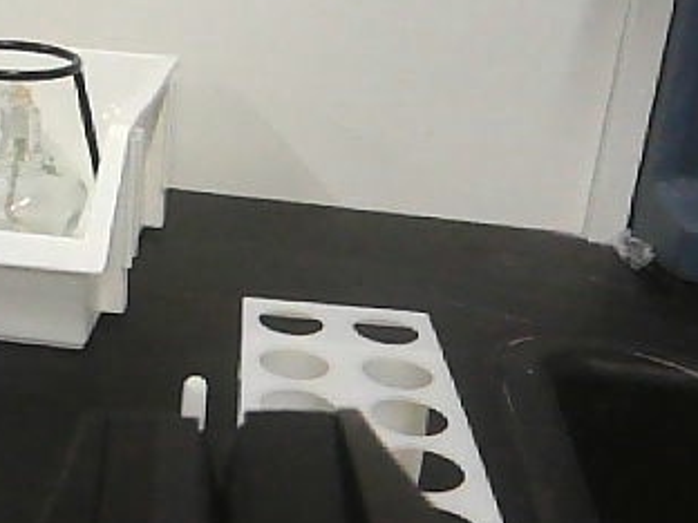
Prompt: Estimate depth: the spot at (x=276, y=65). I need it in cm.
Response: 77.1

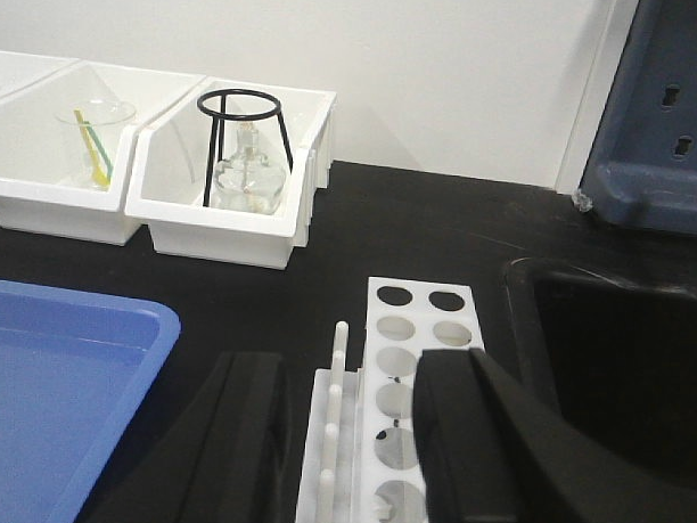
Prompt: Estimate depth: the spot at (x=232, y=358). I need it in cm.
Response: 11.1

